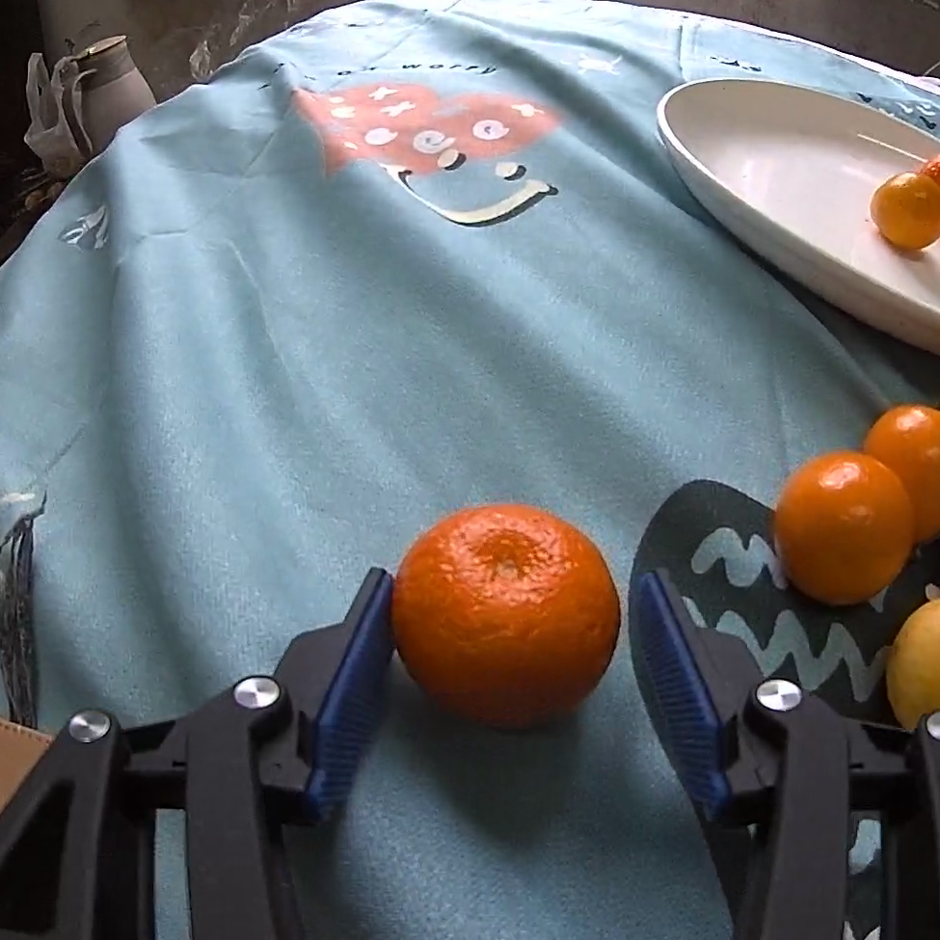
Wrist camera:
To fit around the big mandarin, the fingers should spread 43 millimetres.
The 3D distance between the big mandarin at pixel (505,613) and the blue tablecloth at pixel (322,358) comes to 113 millimetres.
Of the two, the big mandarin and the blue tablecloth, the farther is the blue tablecloth.
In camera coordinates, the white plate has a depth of 253 millimetres.
